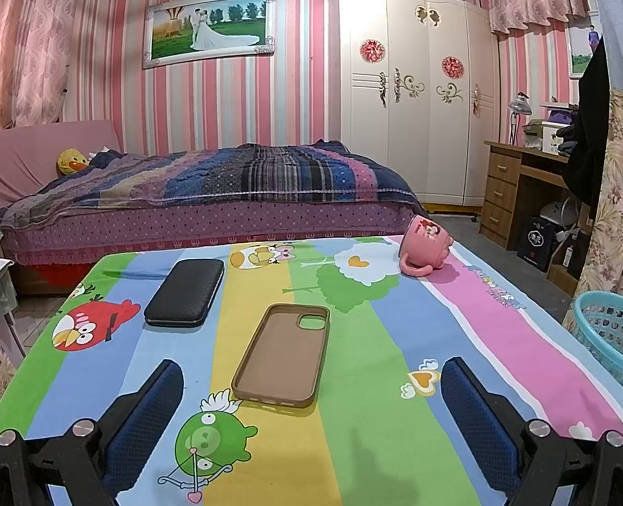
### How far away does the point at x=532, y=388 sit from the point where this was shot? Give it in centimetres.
Approximately 24.0cm

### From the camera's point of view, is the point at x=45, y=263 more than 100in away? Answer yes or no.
No

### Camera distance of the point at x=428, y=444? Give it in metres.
Approximately 0.203m

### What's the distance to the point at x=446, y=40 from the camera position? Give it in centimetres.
Approximately 216.6cm

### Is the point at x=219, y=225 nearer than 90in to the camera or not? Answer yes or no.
Yes

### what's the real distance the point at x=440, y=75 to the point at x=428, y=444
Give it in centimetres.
Approximately 289.6cm

